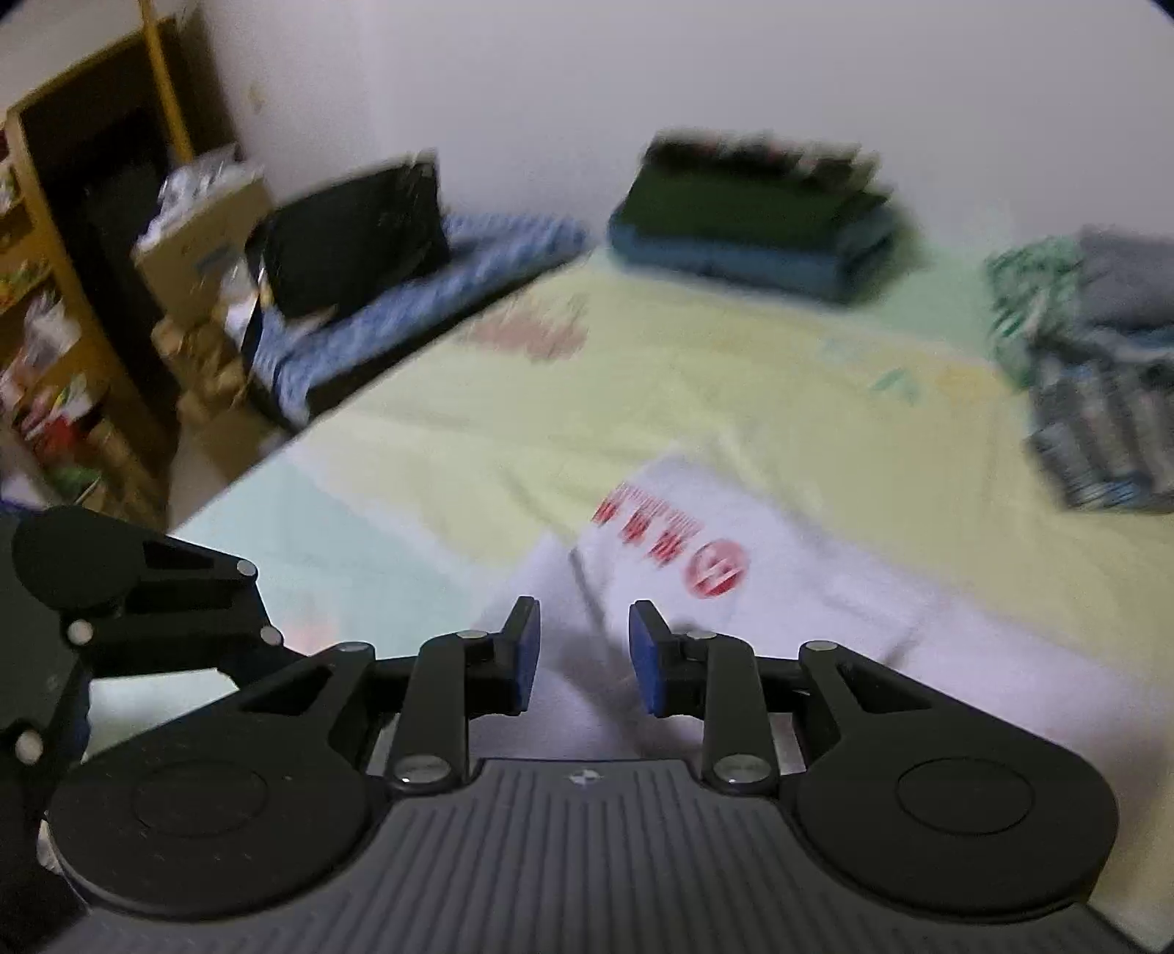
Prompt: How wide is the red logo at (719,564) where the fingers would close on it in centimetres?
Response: 2.3 cm

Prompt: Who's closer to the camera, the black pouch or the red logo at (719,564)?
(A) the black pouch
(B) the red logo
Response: B

